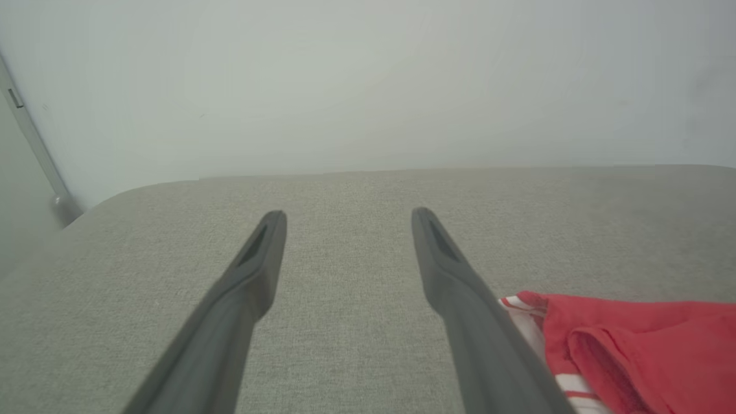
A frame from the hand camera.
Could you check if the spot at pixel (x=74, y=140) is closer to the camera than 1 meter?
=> Yes.
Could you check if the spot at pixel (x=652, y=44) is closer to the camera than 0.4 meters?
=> No.
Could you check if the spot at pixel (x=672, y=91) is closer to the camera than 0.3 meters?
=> No.
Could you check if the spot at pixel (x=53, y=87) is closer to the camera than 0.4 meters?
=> No.
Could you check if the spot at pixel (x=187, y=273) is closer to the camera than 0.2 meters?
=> No.
